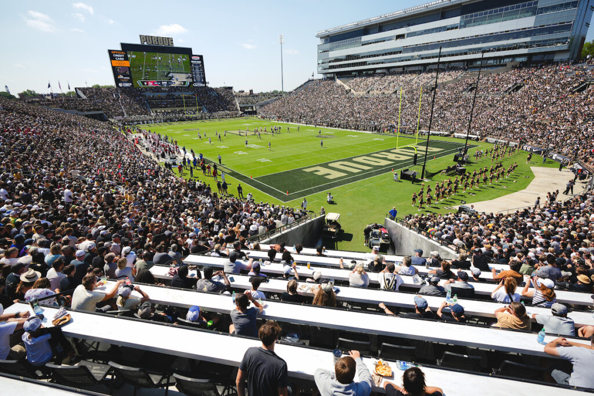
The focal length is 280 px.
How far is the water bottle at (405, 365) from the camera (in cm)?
377.3
